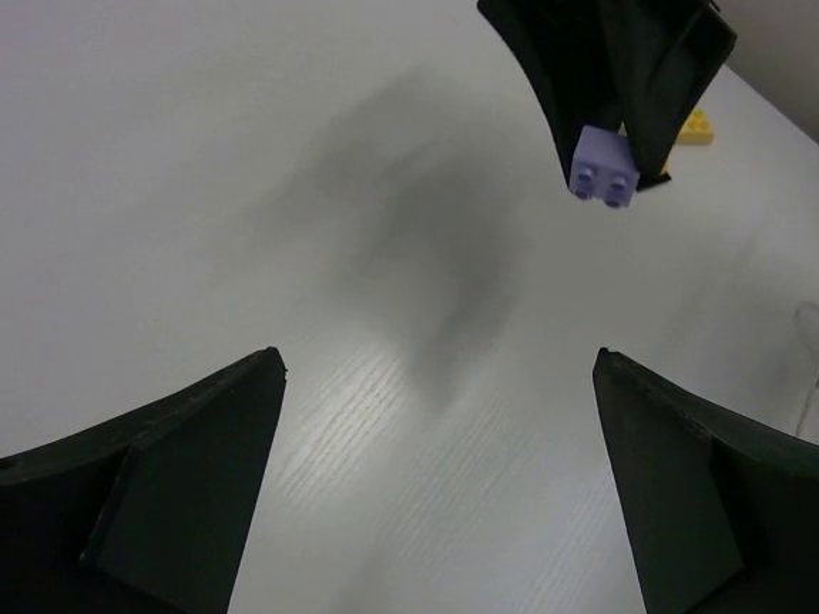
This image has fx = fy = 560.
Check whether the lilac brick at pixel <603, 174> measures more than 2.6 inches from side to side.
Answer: No.
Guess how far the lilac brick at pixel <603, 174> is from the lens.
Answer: About 269 millimetres.
